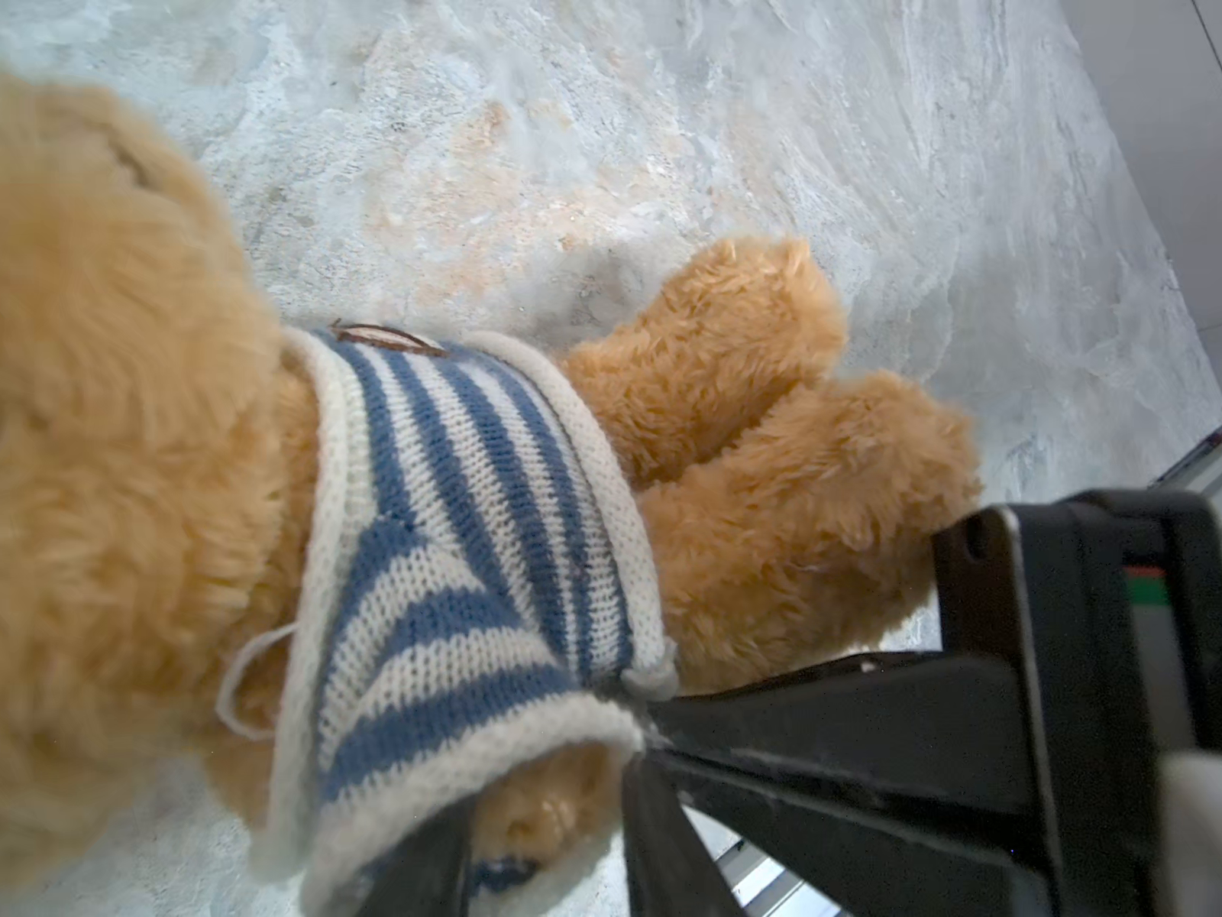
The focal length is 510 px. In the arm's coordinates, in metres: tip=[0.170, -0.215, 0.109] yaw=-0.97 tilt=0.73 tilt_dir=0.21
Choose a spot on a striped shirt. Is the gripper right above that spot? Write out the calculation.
Striped shirt: pixel (477, 609)
Where the gripper would land: (541, 785)
Gap right in the image ≈ -0.013 m
Gap up in the image ≈ 0.030 m
Image right, in the arm's axes = (cos(yaw), sin(yaw)) = (cos(-0.97), sin(-0.97)) = (0.565, -0.825)
Image up, in the arm's axes = (-sin(yaw), cos(yaw)) = (0.825, 0.565)
Move = gap right · image right + gap up · image up = -0.013 · (0.565, -0.825) + 0.030 · (0.825, 0.565) = (0.017, 0.028) m
Goal = tip + move = (0.170, -0.215) + (0.017, 0.028) = (0.187, -0.187) m
Distance to move = √(0.017² + 0.028²) = 0.033 m
Lined up (within 0.02 m)? 0.033 ≥ 0.02, so no
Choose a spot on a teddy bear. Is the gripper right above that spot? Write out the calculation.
Teddy bear: pixel (330, 558)
Where the gripper would land: (541, 785)
Gap right in the image ≈ -0.038 m
Gap up in the image ≈ 0.038 m
Image right, in the arm's axes = (cos(yaw), sin(yaw)) = (cos(-0.97), sin(-0.97)) = (0.565, -0.825)
Image up, in the arm's axes = (-sin(yaw), cos(yaw)) = (0.825, 0.565)
Move = gap right · image right + gap up · image up = -0.038 · (0.565, -0.825) + 0.038 · (0.825, 0.565) = (0.010, 0.053) m
Goal = tip + move = (0.170, -0.215) + (0.010, 0.053) = (0.180, -0.162) m
Distance to move = √(0.010² + 0.053²) = 0.054 m
Lined up (within 0.02 m)? 0.054 ≥ 0.02, so no
